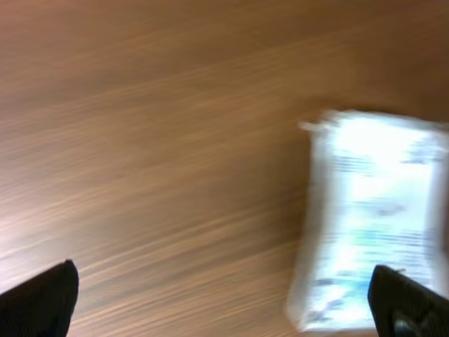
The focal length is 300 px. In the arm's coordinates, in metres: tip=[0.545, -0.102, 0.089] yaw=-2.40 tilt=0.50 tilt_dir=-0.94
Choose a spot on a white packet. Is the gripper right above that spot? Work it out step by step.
White packet: at (375, 220)
Spot straight below the gripper: (215, 234)
Gap right in the image ≈ 0.089 m
Gap up in the image ≈ 0.010 m
Image right, in the arm's axes = (cos(yaw), sin(yaw)) = (cos(-2.40), sin(-2.40)) = (-0.737, -0.675)
Image up, in the arm's axes = (-sin(yaw), cos(yaw)) = (0.675, -0.737)
Move = gap right × image right + gap up × image up = 0.089 × (-0.737, -0.675) + 0.010 × (0.675, -0.737) = (-0.059, -0.067) m
Goal = tip + move = (0.545, -0.102) + (-0.059, -0.067) = (0.486, -0.169) m
Length of the move = √((-0.059)² + (-0.067)²) = 0.089 m
Lined up (within 0.02 m)? 0.089 ≥ 0.02, so no
